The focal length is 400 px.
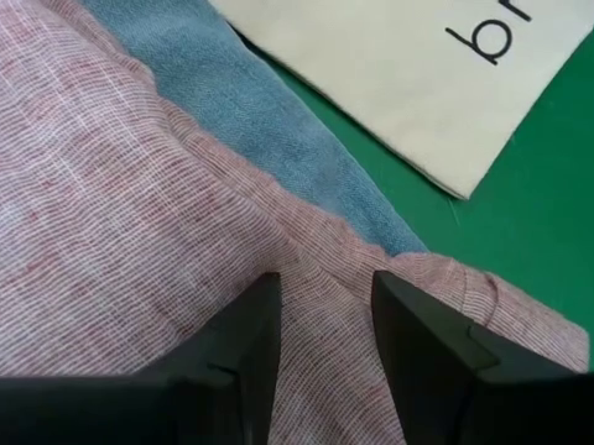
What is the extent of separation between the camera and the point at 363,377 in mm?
111

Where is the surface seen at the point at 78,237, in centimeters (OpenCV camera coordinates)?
(-5.2, 0.4, 9.5)

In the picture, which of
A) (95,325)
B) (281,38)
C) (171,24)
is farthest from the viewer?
(281,38)

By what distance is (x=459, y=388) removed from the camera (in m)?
0.066

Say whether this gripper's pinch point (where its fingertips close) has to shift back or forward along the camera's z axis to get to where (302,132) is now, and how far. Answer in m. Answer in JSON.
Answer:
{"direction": "forward", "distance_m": 0.048}

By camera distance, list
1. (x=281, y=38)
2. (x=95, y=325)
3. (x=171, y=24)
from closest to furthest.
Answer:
(x=95, y=325), (x=171, y=24), (x=281, y=38)

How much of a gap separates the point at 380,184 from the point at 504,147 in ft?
0.219

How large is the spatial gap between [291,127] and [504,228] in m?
0.120

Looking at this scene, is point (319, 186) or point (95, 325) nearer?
point (95, 325)

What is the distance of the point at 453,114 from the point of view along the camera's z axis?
7.85 inches

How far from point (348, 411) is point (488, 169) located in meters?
0.145

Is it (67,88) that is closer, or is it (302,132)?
(67,88)

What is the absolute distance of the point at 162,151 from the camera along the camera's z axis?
4.06 inches

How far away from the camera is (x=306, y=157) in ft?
0.509

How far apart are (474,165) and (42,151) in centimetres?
18.2

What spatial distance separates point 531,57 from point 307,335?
18.9 cm

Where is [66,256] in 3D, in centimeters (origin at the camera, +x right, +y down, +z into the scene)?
(-5.5, 0.8, 9.4)

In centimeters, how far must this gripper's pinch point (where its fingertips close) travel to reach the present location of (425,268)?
3.7

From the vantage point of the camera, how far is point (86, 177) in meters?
0.099

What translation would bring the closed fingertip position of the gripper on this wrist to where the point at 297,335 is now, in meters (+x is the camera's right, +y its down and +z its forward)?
(-0.010, 0.012, 0.001)

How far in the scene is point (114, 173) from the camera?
0.326 ft

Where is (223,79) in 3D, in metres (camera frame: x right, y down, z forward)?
(-0.028, -0.054, 0.151)

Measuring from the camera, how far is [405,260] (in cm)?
13.4

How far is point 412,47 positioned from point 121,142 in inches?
6.20

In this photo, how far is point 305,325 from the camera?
0.111 meters

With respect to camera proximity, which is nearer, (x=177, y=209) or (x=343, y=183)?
(x=177, y=209)

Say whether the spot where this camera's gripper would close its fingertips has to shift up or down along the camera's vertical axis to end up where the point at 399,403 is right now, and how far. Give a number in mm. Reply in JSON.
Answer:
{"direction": "down", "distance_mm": 24}
